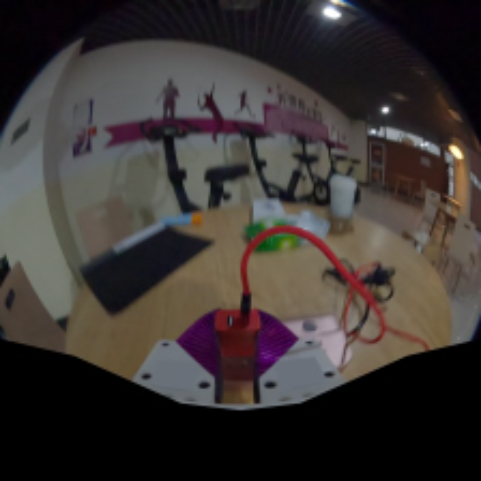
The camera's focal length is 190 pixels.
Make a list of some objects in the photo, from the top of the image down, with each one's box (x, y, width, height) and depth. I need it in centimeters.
- exercise bike: [140, 120, 109, 93]; 126.7 cm
- exercise bike: [234, 122, 90, 82]; 189.9 cm
- exercise bike: [316, 144, 45, 62]; 281.8 cm
- white plastic cup: [331, 174, 25, 45]; 47.0 cm
- wooden chair: [77, 195, 56, 63]; 95.2 cm
- green snack package: [245, 219, 56, 32]; 42.5 cm
- black mat: [79, 228, 134, 86]; 32.9 cm
- black cable: [322, 258, 32, 28]; 32.0 cm
- pink smartphone: [283, 316, 69, 53]; 18.7 cm

